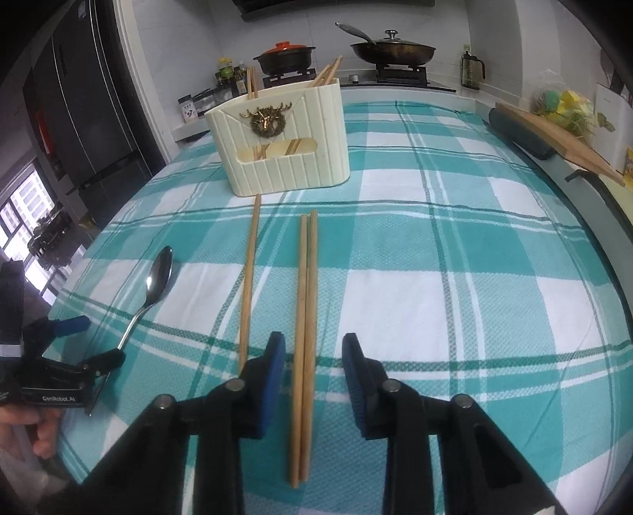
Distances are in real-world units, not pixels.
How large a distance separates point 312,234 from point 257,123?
0.447 ft

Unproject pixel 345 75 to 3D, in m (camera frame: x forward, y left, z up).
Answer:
(0.859, -0.155, 0.934)

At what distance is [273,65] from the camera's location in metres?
0.65

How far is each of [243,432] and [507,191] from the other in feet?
1.17

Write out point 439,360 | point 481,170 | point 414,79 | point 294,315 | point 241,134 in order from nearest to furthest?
point 439,360 → point 294,315 → point 241,134 → point 481,170 → point 414,79

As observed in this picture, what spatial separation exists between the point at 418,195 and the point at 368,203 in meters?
0.06

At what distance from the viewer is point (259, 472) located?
10.3 centimetres

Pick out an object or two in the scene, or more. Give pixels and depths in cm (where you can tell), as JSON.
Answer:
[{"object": "dark fridge", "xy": [83, 99]}, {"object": "lidded pan", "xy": [392, 50]}, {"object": "dark roll", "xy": [518, 133]}, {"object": "wooden board", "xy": [554, 135]}, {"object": "red-lidded pot", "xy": [285, 58]}, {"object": "cream utensil holder", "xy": [283, 139], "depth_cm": 23.2}]

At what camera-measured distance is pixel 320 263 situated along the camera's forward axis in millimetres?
200

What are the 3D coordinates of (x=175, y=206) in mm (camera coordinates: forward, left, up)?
(330, 215, 105)

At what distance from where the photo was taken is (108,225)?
38.0 centimetres

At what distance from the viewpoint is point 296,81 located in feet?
2.35

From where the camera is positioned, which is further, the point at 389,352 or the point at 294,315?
the point at 294,315

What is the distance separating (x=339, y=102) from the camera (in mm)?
208

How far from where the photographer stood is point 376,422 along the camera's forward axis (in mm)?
66

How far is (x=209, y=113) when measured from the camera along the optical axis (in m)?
0.21

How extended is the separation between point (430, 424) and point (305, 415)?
80 millimetres

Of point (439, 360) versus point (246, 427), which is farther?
point (439, 360)
